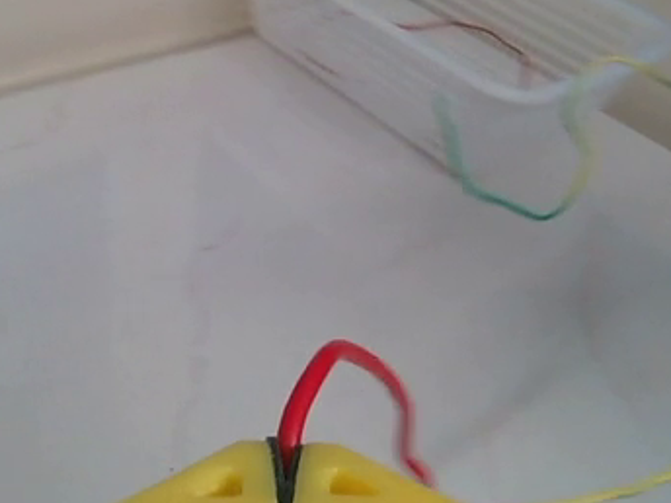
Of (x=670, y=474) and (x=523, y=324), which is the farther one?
(x=523, y=324)

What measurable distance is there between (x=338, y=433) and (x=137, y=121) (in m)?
0.312

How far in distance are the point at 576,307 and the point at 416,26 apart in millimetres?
391

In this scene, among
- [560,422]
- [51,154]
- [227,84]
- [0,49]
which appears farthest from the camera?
[227,84]

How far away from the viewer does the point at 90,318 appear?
0.442 meters

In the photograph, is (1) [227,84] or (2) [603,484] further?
(1) [227,84]

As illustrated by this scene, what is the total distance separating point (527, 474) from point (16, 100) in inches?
18.04

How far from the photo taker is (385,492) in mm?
80

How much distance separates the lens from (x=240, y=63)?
2.290ft

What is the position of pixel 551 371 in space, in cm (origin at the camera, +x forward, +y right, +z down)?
(48.7, 13.1, 7.3)

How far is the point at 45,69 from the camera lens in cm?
63.7

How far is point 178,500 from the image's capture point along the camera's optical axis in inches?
3.06

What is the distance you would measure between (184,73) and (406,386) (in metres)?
0.362

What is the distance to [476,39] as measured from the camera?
2.597 ft

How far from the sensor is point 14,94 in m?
0.592

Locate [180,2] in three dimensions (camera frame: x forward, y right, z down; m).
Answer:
(0.701, -0.146, -0.234)

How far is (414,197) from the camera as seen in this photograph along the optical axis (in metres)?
0.593
